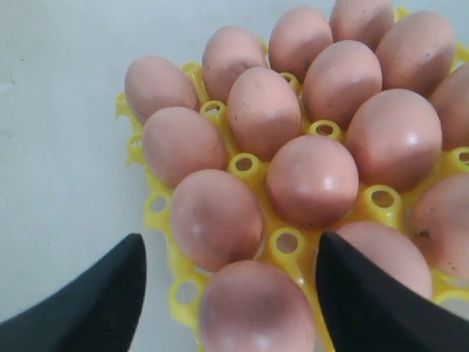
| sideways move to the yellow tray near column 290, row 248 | Right by 27 mm |
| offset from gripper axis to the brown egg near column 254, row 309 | Right by 7 mm; down by 14 mm |
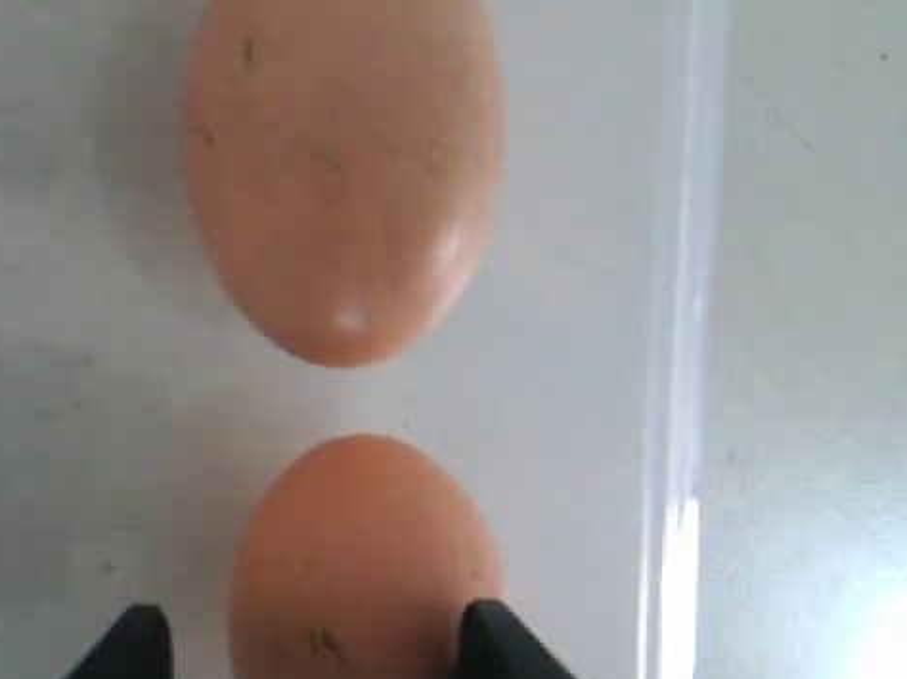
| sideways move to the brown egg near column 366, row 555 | Right by 6 mm |
